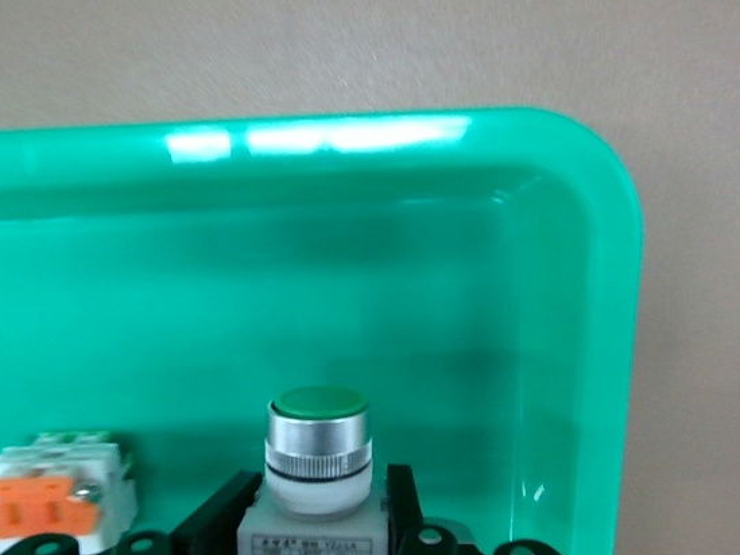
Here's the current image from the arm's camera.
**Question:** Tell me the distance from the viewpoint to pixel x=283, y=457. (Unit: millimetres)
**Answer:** Estimated at 131 mm.

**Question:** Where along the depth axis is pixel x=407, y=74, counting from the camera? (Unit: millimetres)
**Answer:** I'd estimate 158 mm.

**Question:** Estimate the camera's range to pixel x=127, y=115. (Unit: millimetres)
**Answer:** It's roughly 156 mm from the lens.

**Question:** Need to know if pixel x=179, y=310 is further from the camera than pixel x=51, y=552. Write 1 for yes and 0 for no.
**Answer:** 1

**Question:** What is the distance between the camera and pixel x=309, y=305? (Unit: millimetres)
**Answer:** Roughly 172 mm from the viewpoint.

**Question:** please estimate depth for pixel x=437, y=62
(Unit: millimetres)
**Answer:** About 157 mm.

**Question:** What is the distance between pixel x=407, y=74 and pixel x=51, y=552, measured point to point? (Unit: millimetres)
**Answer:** It comes to 150 mm.

